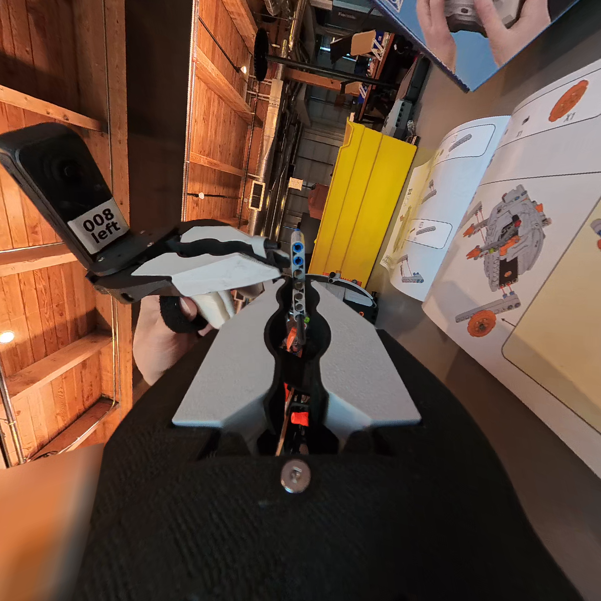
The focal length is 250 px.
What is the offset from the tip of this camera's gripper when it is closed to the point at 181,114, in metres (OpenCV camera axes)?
(-1.157, -1.793, 2.294)

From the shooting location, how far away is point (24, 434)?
9.142 feet

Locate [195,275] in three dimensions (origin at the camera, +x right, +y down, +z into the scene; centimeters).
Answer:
(-6.1, -1.4, 14.8)

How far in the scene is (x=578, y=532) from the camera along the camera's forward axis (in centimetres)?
7.1

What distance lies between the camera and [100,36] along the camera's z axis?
2277 mm

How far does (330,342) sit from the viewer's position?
0.291 ft

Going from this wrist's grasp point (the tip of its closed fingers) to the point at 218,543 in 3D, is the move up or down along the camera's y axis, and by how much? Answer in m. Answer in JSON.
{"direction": "down", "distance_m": 0.054}

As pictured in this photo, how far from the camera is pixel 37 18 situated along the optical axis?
2.01 meters

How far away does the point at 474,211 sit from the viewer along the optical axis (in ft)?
0.49

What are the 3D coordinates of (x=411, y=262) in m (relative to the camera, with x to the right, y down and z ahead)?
(0.090, -0.031, 0.204)

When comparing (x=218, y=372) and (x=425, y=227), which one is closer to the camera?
(x=218, y=372)

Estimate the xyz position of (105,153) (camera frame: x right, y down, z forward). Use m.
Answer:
(-2.037, -1.537, 2.632)

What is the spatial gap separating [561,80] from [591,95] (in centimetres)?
2.2

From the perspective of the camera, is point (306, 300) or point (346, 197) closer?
point (306, 300)

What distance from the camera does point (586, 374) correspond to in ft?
0.26

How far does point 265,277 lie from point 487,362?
0.381ft

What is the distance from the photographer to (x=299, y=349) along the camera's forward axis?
0.880 feet

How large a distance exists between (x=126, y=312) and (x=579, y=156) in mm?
4007

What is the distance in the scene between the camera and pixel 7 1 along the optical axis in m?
1.83

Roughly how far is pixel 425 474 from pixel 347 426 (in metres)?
0.02

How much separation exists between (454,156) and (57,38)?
3680 millimetres

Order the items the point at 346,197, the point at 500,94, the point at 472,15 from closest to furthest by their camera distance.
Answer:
the point at 472,15, the point at 500,94, the point at 346,197

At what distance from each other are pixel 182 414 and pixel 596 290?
13.0cm

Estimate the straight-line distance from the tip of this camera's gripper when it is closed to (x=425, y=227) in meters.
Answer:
0.12

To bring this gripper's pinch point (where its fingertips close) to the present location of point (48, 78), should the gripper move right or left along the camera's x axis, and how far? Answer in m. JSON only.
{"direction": "left", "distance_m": 2.183}

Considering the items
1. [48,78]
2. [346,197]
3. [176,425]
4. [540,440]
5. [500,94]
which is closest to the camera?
[176,425]

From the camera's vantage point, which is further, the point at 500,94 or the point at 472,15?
the point at 500,94
